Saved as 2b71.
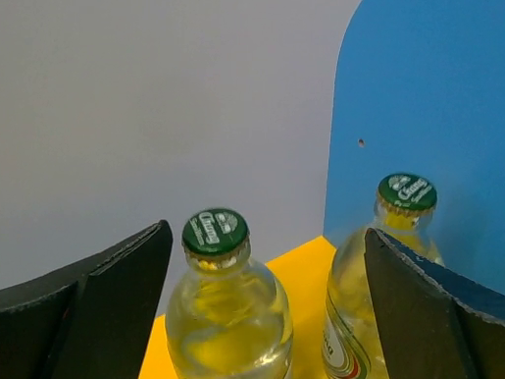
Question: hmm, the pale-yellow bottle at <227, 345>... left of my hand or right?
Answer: From the hand's current position, the pale-yellow bottle at <227, 345> is to the left.

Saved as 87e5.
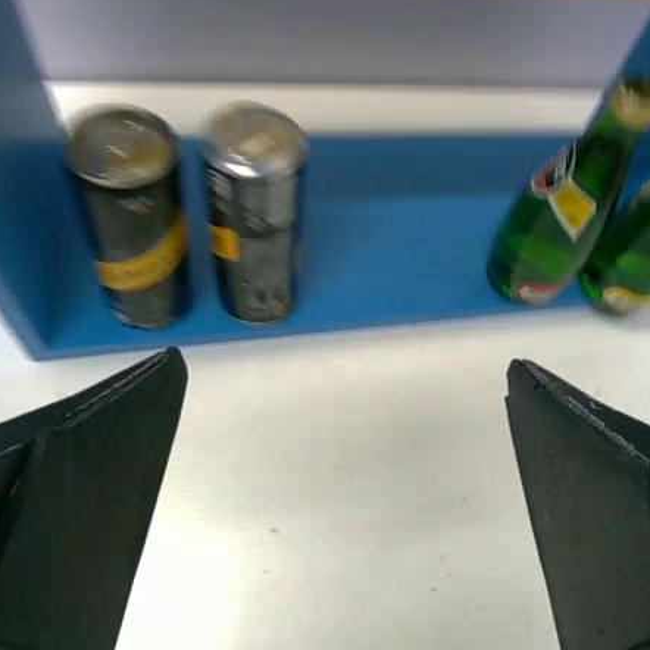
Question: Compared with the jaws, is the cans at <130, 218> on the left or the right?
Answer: With respect to the fingers, the cans at <130, 218> is located on the left.

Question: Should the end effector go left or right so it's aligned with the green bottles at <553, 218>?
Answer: Aligning the TCP with the green bottles at <553, 218> requires a shift to the right.

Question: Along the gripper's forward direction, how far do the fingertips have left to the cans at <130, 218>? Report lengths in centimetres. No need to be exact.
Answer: Depth-wise, along the approach, the cans at <130, 218> lies in front of the fingers by 13 centimeters.

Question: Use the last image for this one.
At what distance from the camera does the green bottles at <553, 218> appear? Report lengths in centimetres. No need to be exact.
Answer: The z-distance from the camera to the green bottles at <553, 218> is 37 centimeters.

